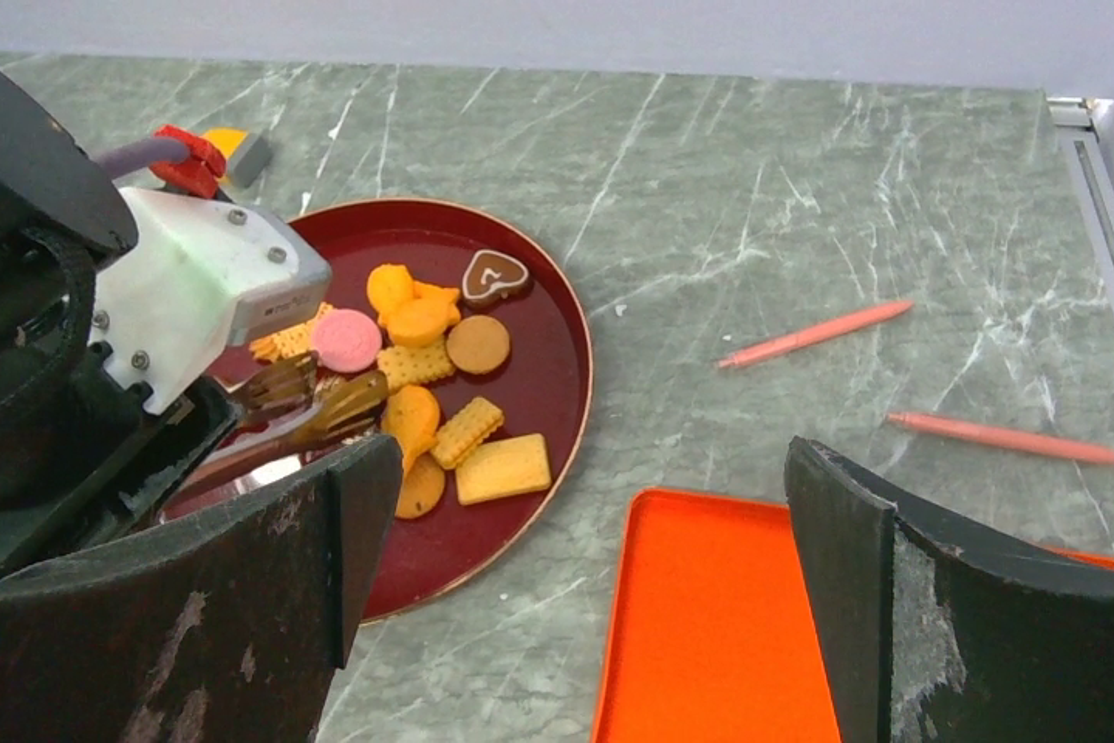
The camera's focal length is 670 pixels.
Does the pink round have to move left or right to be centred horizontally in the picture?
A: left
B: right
B
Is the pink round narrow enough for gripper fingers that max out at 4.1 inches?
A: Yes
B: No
A
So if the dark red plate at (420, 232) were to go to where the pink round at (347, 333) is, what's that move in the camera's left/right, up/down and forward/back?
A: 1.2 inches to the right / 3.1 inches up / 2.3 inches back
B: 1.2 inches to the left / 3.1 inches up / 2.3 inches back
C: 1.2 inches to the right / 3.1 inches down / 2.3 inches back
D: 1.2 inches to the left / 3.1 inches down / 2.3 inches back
D
